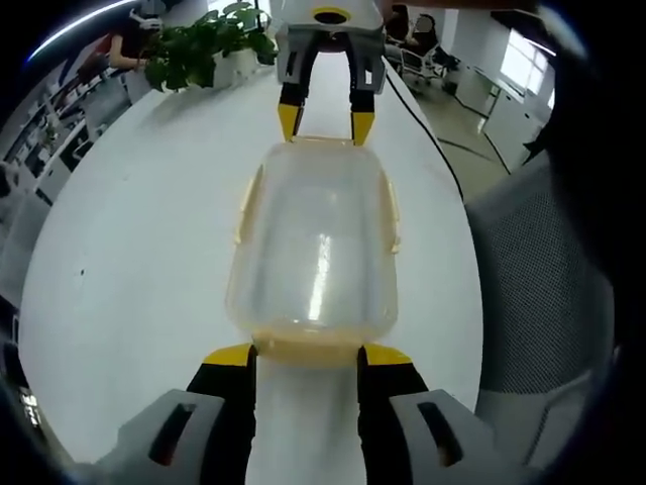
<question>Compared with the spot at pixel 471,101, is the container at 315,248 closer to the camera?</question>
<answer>yes</answer>
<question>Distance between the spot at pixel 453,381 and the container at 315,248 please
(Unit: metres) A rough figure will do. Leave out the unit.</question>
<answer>0.20</answer>
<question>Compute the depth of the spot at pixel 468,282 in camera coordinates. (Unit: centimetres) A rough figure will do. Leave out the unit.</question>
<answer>20</answer>
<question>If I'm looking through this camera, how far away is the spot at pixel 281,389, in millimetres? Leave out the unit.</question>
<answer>154</answer>
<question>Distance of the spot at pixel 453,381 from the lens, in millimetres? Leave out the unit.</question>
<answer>149</answer>
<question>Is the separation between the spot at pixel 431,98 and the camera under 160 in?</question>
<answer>yes</answer>
